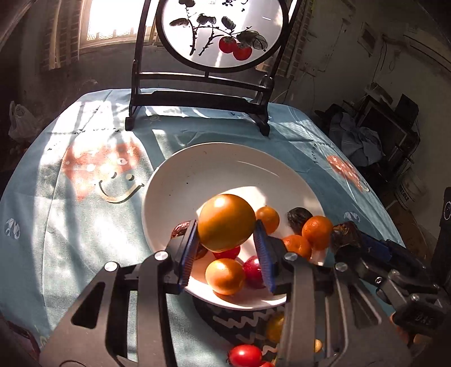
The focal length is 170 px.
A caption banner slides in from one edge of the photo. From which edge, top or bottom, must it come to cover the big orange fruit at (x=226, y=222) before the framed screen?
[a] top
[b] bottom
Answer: b
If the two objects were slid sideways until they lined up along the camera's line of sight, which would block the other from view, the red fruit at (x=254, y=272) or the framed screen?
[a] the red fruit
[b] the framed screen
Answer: a
